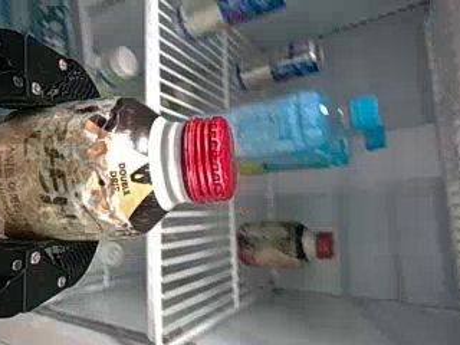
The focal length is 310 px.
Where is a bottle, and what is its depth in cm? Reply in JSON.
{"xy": [74, 171], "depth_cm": 11.8}
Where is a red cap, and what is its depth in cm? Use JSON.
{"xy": [209, 166], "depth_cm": 11.8}
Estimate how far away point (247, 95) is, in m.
0.55
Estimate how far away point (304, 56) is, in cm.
44.5
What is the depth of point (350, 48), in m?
0.56
